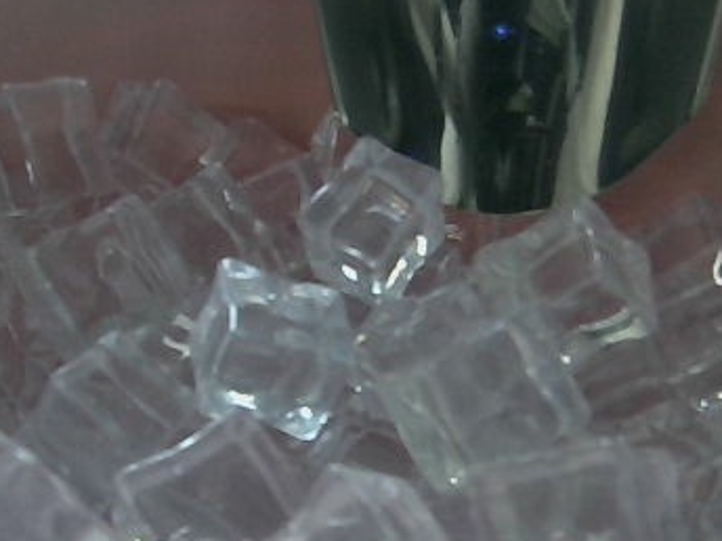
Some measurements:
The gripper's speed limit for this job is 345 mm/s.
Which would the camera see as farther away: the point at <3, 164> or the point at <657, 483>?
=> point at <3, 164>
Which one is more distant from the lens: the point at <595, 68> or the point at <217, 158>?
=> point at <217, 158>
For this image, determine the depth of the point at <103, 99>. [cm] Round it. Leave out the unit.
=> 23
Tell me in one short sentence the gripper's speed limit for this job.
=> The gripper's speed limit is 345 mm/s.
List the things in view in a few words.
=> Clear cubes, a dark shiny object, a reddish-brown surface
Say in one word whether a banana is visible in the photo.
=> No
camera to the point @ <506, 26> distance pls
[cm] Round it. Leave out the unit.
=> 20
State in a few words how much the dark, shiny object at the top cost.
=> Can't tell from the photo.
